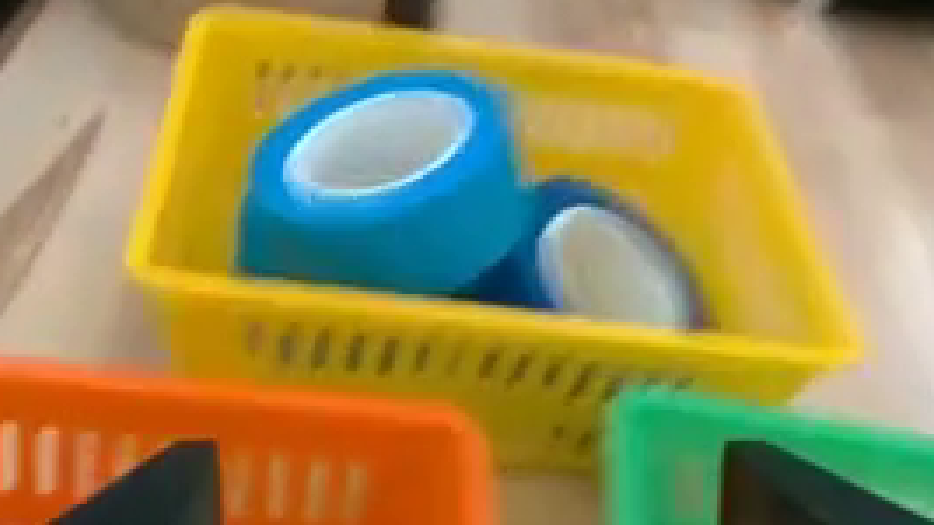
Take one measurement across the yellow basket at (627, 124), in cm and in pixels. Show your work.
Real size ≈ 15.2 cm
Opposite edges: (141, 204), (841, 299)
Size in the image = √((841 − 141)² + (299 − 204)²) = 706 px
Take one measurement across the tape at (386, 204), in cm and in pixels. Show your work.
Real size ≈ 6.1 cm
Opposite edges: (250, 182), (519, 182)
Size in the image = 519 − 250 = 269 px
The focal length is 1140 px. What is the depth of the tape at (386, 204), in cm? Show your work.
Depth = focal length × real size / size in the image = 1140 × 6.1 / 269 = 25.9 cm
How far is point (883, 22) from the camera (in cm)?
49.6
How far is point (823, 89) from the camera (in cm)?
44.1
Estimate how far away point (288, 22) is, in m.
0.30
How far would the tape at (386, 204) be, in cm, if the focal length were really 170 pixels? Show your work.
Depth = focal length × real size / size in the image = 170 × 6.1 / 269 = 3.9 cm
